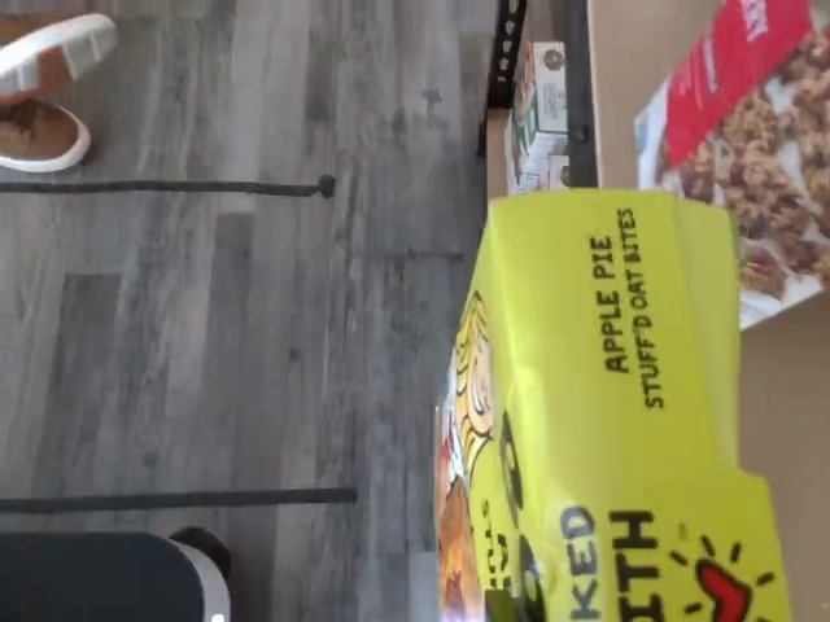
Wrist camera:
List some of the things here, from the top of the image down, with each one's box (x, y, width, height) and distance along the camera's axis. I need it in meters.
brown shoe: [0, 14, 117, 91]; 1.080 m
white cardboard box: [504, 43, 64, 151]; 0.903 m
brown shoe: [0, 100, 91, 72]; 1.189 m

